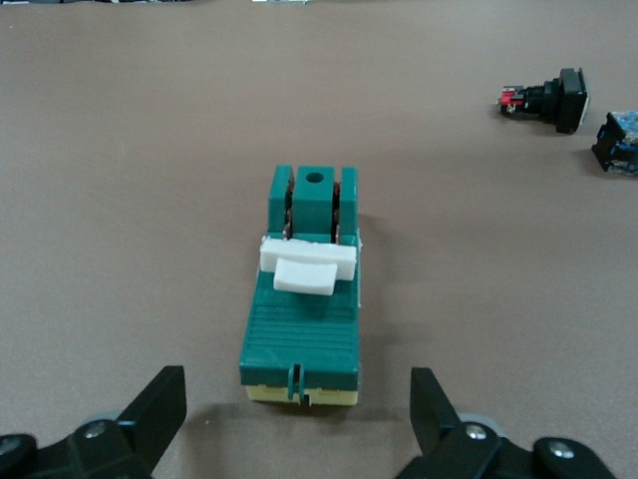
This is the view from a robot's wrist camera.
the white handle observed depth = 15 centimeters
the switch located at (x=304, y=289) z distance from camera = 14 centimeters
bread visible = Nope
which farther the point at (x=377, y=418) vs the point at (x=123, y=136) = The point at (x=123, y=136)
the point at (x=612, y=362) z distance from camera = 17 centimeters
